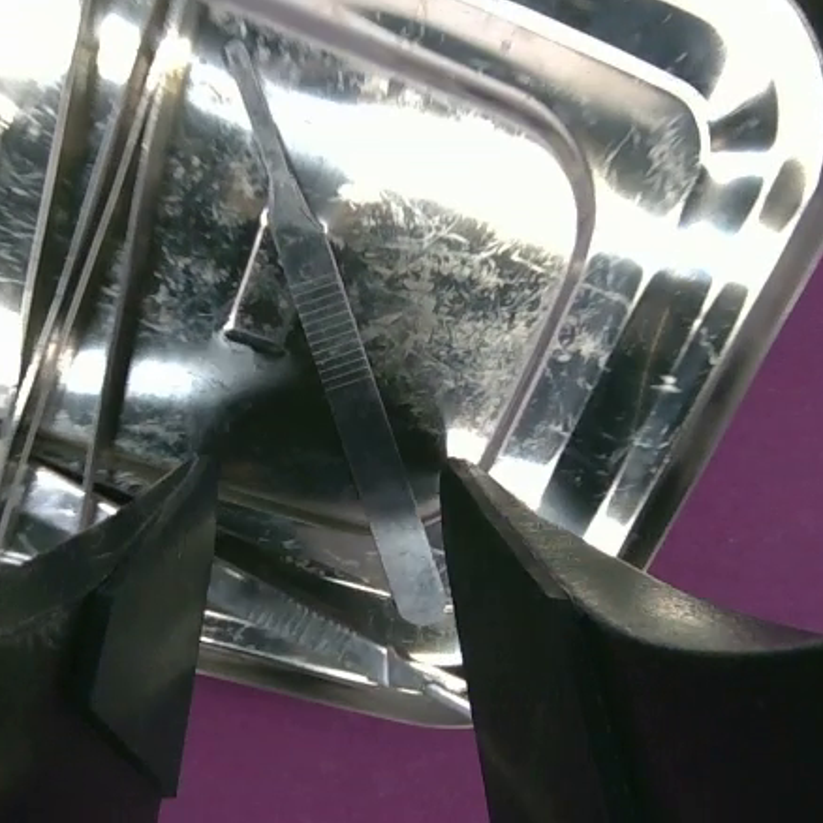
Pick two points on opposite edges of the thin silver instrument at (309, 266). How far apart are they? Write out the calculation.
Physical span ≈ 12.7 cm
Endpoints: (234, 41), (428, 622)
Span in the image = √((428 - 234)² + (622 - 41)²) = 613 px
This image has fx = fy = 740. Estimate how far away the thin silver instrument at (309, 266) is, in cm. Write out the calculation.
Distance = focal length · physical span / span in the image = 740 · 12.7 / 613 = 15.3 cm
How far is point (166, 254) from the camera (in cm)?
13.8
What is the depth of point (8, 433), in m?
0.15
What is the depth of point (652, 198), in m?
0.14
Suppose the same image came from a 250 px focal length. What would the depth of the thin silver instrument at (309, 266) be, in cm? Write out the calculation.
Distance = focal length · physical span / span in the image = 250 · 12.7 / 613 = 5.2 cm
